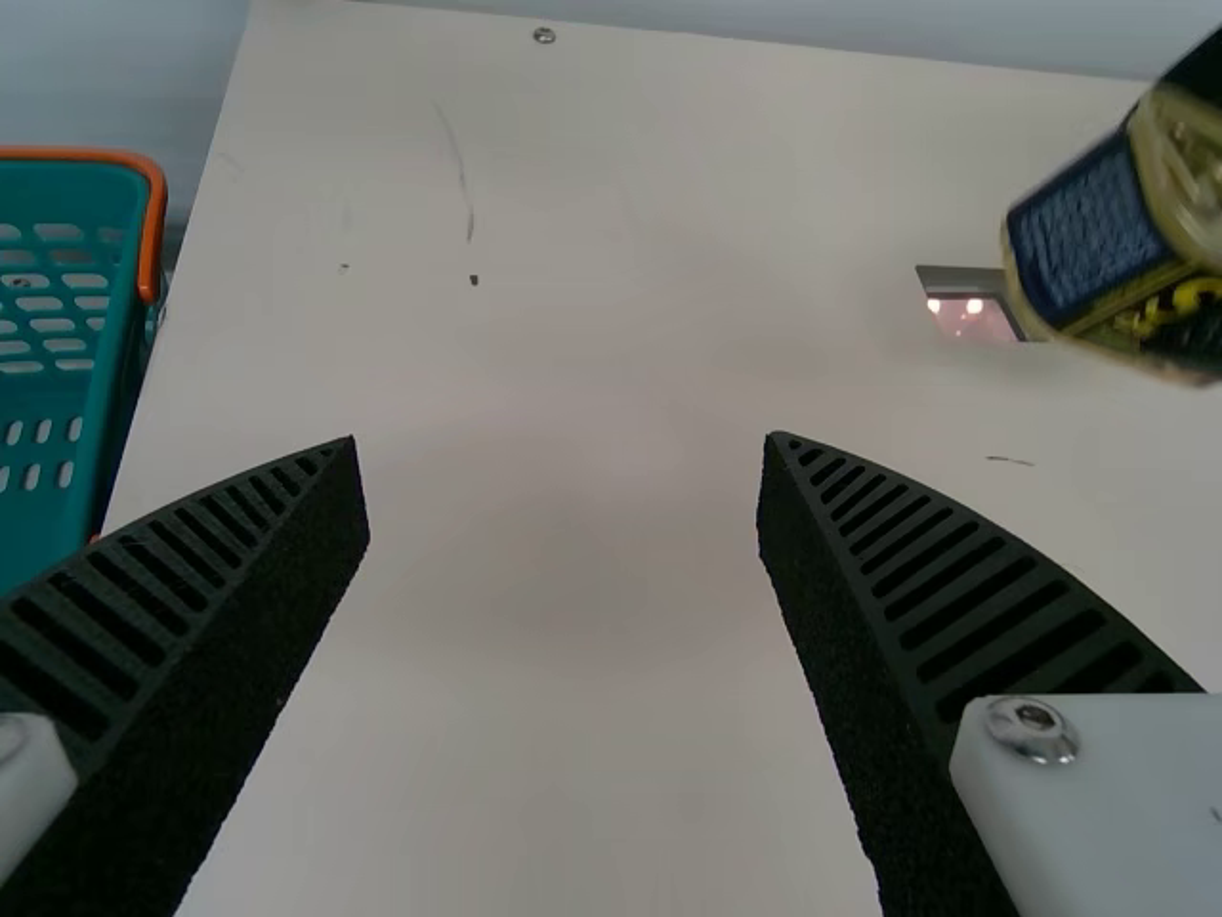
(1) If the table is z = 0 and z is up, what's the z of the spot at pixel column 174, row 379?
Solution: 0.0 cm
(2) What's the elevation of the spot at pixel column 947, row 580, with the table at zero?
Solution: 18.0 cm
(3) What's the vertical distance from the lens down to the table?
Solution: 26.0 cm
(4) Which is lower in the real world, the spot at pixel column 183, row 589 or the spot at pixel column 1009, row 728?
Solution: the spot at pixel column 183, row 589
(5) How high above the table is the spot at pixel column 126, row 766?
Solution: 17.6 cm
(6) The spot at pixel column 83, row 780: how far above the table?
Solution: 18.1 cm
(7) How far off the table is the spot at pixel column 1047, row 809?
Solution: 19.9 cm
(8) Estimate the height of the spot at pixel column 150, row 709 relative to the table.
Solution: 17.5 cm
